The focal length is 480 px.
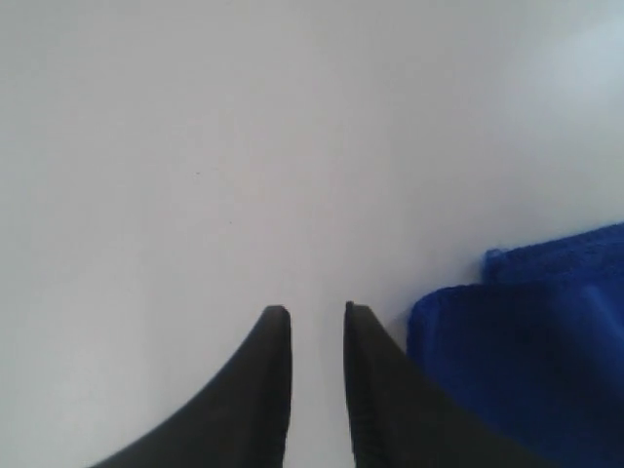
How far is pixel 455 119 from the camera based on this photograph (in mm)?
200

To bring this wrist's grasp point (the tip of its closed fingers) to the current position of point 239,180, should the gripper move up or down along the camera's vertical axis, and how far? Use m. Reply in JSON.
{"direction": "up", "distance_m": 0.044}

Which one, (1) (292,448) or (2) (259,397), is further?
(1) (292,448)

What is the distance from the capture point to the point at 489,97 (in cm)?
20.3

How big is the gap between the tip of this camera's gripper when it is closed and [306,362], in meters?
0.057

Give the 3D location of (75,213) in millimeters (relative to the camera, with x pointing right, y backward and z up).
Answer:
(-87, -180, 0)

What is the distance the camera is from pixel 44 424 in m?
0.162

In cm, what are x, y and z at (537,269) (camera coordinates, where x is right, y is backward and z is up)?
(8.4, -17.9, -2.1)

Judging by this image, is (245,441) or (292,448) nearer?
(245,441)

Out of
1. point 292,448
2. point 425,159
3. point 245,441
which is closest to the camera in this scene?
point 245,441

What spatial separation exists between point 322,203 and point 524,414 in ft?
0.336

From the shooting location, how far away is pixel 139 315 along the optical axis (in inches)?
6.80

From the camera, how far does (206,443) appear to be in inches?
2.53

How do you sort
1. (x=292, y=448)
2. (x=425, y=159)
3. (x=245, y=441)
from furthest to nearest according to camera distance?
(x=425, y=159) → (x=292, y=448) → (x=245, y=441)

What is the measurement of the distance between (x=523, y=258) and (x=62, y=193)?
174mm

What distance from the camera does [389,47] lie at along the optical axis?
0.678 ft

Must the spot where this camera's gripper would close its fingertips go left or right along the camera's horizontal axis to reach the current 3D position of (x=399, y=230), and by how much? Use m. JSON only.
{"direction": "right", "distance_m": 0.033}

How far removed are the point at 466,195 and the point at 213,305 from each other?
0.352 feet

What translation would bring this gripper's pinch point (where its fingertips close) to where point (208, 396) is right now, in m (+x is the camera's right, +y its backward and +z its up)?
(-0.018, 0.042, 0.002)

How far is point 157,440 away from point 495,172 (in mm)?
168

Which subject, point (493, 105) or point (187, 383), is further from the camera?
point (493, 105)

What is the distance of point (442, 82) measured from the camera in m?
0.204

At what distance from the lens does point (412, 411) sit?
0.072 meters

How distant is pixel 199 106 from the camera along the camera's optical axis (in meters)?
0.195

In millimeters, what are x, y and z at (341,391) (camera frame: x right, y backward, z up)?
(11, -170, -63)

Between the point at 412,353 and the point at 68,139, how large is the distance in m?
0.153

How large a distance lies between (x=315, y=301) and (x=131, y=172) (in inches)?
3.40
